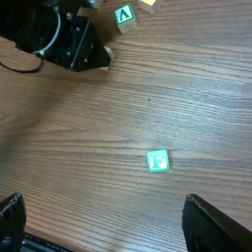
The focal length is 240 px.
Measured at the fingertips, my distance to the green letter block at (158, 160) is 0.259m.
